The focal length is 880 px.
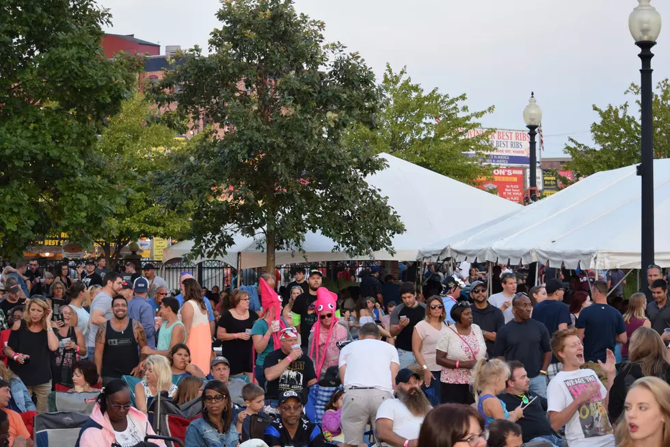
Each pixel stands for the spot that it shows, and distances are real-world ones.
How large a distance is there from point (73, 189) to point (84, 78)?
2.06 metres

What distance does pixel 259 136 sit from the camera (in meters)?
19.6

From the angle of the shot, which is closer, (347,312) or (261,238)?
(347,312)

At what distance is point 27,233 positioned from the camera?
619 inches

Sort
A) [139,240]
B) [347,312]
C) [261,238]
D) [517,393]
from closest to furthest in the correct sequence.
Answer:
[517,393]
[347,312]
[261,238]
[139,240]

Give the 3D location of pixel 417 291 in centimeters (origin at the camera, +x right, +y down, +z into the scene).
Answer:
(225, 185, 2416)

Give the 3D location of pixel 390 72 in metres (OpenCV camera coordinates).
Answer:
(2.51, -6.77, 39.78)

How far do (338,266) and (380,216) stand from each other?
7.23m

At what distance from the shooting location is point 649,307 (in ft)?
37.6

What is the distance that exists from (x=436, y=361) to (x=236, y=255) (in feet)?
41.7

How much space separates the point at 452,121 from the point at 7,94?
25.4 meters

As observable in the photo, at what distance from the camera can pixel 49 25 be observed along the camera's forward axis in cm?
1681

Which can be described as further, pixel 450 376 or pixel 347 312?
pixel 347 312

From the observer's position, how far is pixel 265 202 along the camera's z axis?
69.1ft

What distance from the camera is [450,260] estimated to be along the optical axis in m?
24.8

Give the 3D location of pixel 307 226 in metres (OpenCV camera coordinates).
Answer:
(-0.66, 0.08, 21.03)

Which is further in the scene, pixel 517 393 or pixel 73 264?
pixel 73 264

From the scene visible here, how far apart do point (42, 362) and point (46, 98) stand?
24.9 feet

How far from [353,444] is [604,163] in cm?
3100

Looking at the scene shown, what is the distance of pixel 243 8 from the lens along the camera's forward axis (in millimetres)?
20938

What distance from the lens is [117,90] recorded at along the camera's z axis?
16.7 metres

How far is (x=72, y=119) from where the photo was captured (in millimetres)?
16750

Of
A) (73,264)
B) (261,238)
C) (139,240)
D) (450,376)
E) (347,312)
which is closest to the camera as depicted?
(450,376)
